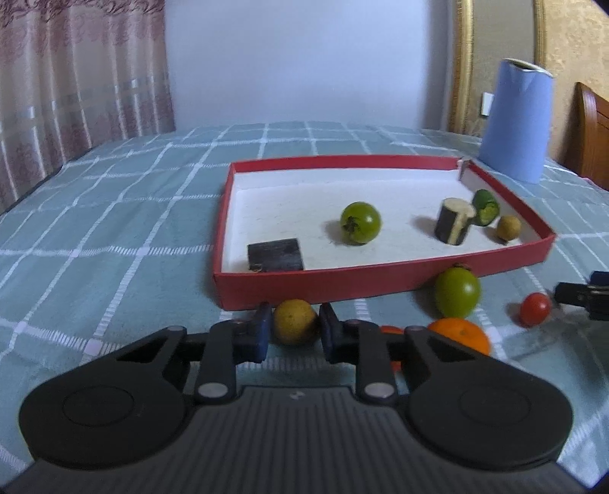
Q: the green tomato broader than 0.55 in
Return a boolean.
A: true
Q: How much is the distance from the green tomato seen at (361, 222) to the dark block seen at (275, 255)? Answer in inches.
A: 3.2
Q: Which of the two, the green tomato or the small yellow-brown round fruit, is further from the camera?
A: green tomato
